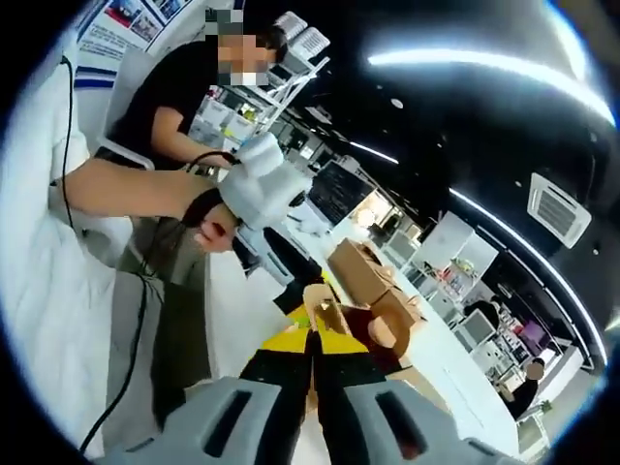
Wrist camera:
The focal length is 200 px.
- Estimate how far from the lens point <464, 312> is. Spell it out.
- Two hundred three centimetres
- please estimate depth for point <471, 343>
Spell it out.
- One hundred seventy-two centimetres
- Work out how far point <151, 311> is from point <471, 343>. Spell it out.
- Three hundred centimetres
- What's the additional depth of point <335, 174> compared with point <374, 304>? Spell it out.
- Fifty-one centimetres
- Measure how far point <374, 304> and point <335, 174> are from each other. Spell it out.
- Sixty-seven centimetres
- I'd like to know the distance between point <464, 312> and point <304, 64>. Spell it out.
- Three hundred fifty-three centimetres
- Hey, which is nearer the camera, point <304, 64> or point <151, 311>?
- Point <151, 311>
